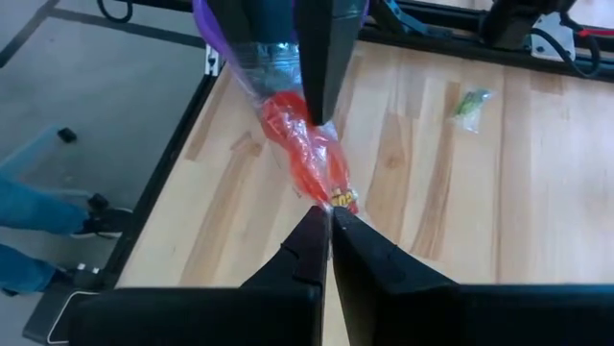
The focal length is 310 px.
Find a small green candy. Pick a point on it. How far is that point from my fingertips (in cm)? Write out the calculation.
Where the fingertips would meet: at (335, 225), depth ~ 10.9 cm
Small green candy: at (469, 101), depth ~ 38.3 cm
Ahead = object depth - fingertip depth = 38.3 - 10.9 = 27.4 cm
Right of the fingertips ~ 19.3 cm
Down from the fingertips ~ -10.5 cm
Total distance = sqrt(ahead**2 + right**2 + down**2) = sqrt(27.4**2 + 19.3**2 + (-10.5)**2) = 35.1 cm
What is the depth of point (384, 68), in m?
0.421
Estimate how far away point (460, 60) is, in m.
0.421
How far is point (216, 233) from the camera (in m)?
0.339
